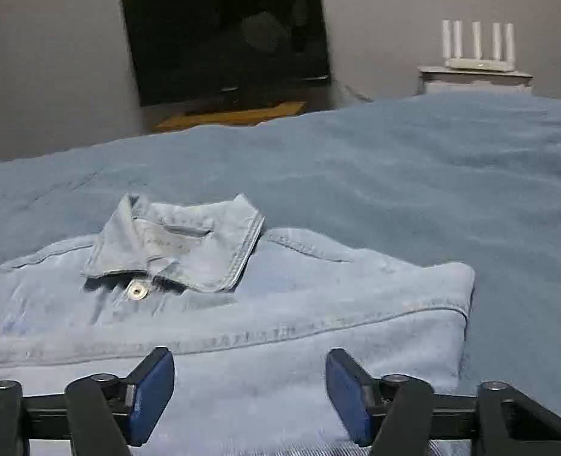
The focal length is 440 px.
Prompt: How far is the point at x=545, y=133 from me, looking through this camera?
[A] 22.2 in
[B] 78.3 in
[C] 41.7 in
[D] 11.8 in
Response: [A]

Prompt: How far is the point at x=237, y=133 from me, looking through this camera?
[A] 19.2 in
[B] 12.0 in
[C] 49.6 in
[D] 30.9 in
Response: [D]

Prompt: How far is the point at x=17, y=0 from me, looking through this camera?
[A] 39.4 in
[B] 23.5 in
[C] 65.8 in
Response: [C]

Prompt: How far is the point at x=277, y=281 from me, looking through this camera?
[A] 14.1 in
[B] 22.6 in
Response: [A]

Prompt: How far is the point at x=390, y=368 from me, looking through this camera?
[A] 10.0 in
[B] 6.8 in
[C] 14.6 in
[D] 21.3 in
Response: [A]

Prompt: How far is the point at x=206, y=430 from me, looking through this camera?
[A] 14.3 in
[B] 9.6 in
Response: [B]

